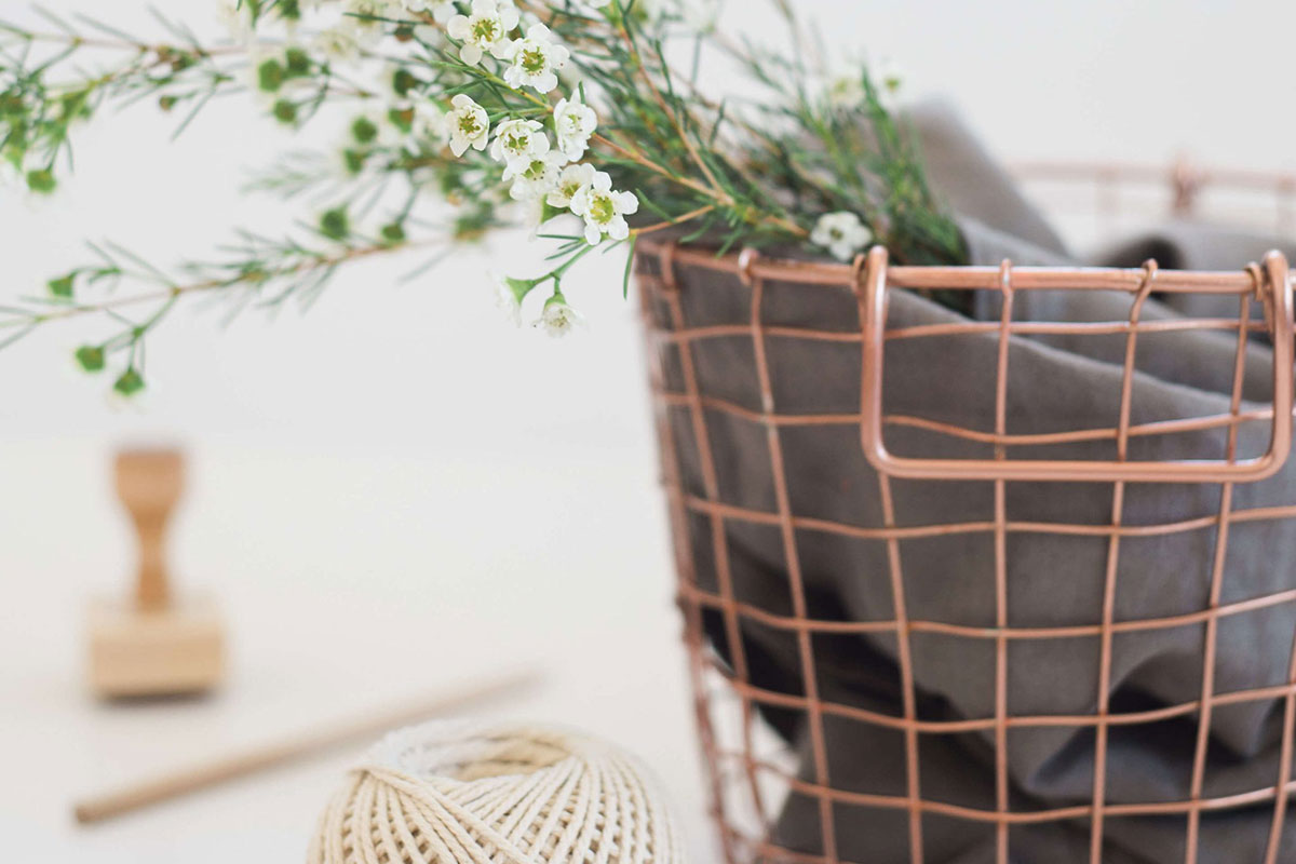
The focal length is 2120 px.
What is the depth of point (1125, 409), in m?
0.461
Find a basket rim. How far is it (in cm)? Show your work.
Location: (946, 274)
Endpoints: (635, 254), (1283, 259)
Span in the image = sqrt((1283 - 635)^2 + (259 - 254)^2) = 648 px
Real span ≈ 13.9 cm
Distance from the camera = focal length * real span / span in the image = 2120 * 13.9 / 648 = 45.5 cm
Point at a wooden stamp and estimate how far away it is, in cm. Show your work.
Location: (151, 612)
Endpoints: (149, 449), (154, 693)
Span in the image = sqrt((154 - 149)^2 + (693 - 449)^2) = 244 px
Real span ≈ 7.5 cm
Distance from the camera = focal length * real span / span in the image = 2120 * 7.5 / 244 = 65.2 cm
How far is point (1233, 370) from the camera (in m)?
0.489
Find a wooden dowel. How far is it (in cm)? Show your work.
Location: (286, 748)
Endpoints: (77, 815), (536, 675)
Span in the image = sqrt((536 - 77)^2 + (815 - 675)^2) = 480 px
Real span ≈ 13.9 cm
Distance from the camera = focal length * real span / span in the image = 2120 * 13.9 / 480 = 61.4 cm
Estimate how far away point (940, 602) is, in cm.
49.1
